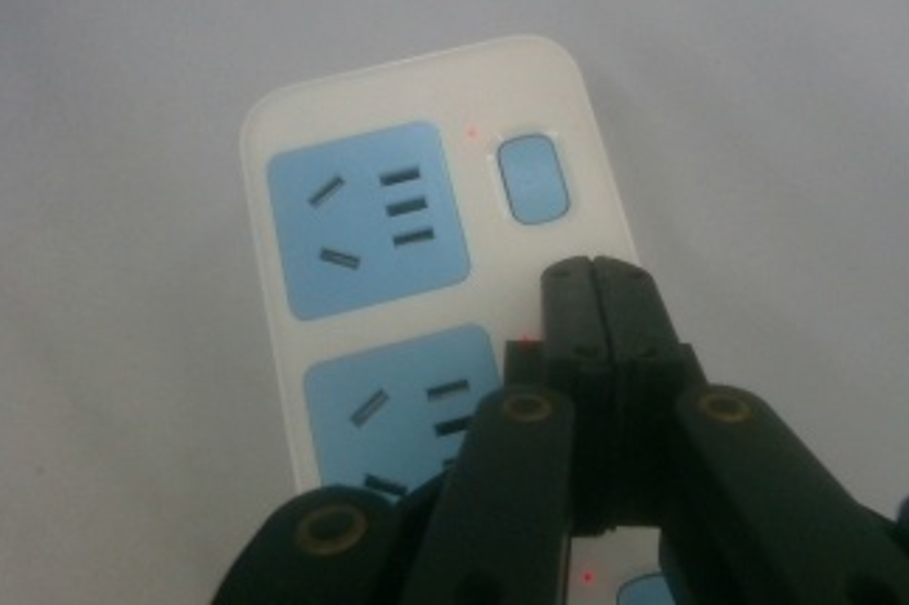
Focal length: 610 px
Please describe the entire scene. A white power strip with blue socket panels and blue switches lies on a pale, plain surface. Small red lights are visible on the strip. A black mechanical gripper with closed jaws covers part of it in the foreground.
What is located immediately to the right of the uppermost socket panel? A blue switch
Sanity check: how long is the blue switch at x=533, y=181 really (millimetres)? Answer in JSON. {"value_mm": 18}
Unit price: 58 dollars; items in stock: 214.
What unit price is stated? The stated unit price is 58 dollars.
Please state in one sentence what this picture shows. The picture shows a black gripper in front of a white power strip with blue socket panels and blue switches.
